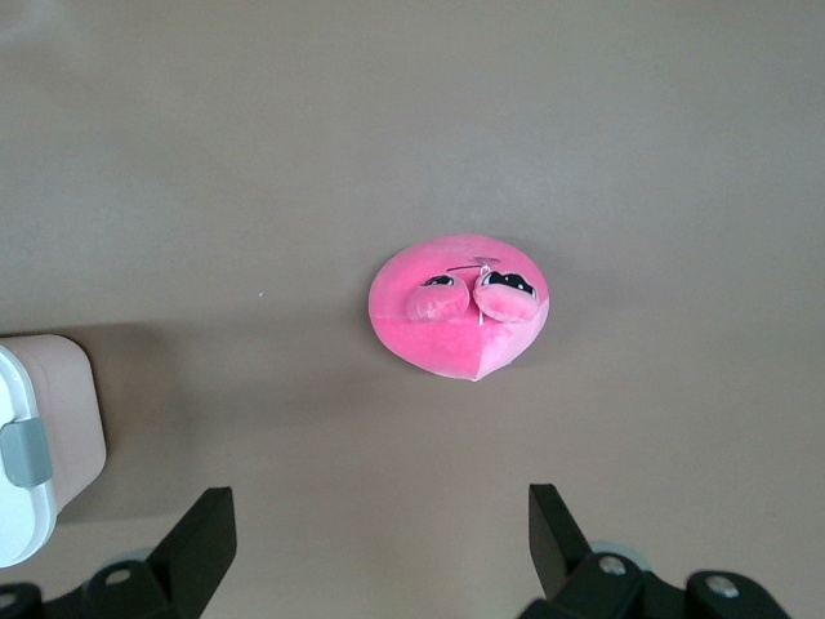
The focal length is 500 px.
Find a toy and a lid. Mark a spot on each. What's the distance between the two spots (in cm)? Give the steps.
Toy: at (459, 303), depth ~ 41.8 cm
Lid: at (27, 495), depth ~ 48.2 cm
Difference in the image plane ~ 45.5 cm
Depth difference = 48.2 - 41.8 = 6.4 cm
Total distance = sqrt(difference in the image plane**2 + depth difference**2) = sqrt(45.5**2 + 6.4**2) = 45.9 cm
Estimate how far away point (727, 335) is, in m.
0.61
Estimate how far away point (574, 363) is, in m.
0.62
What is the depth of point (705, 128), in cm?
57.5
